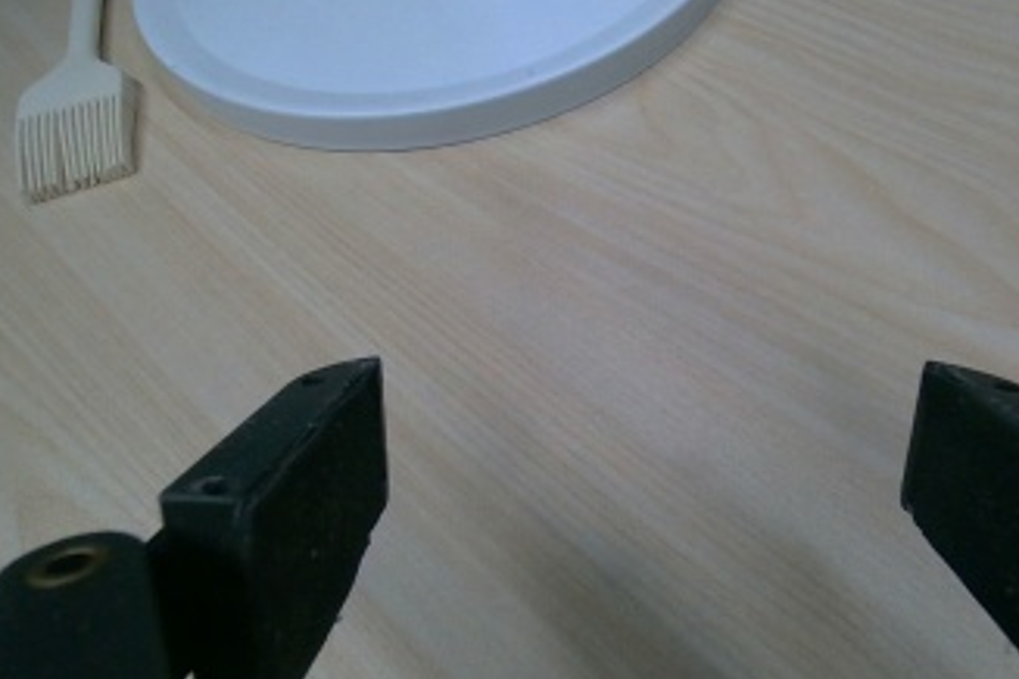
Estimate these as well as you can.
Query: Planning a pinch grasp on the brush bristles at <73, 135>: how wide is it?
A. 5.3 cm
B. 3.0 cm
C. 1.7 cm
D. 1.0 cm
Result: B. 3.0 cm
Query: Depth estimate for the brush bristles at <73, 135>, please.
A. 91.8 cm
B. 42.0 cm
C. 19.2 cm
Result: C. 19.2 cm
